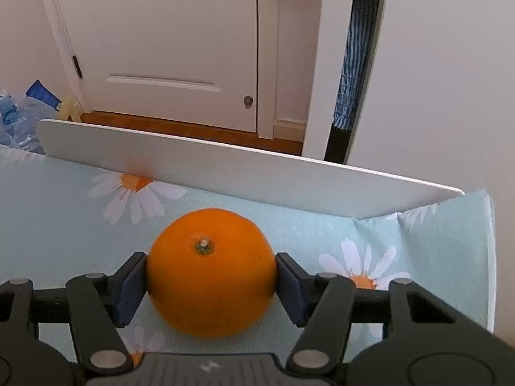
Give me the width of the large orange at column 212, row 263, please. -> Approximately 2.0 inches.
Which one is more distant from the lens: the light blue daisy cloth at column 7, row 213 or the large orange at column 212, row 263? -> My answer is the light blue daisy cloth.
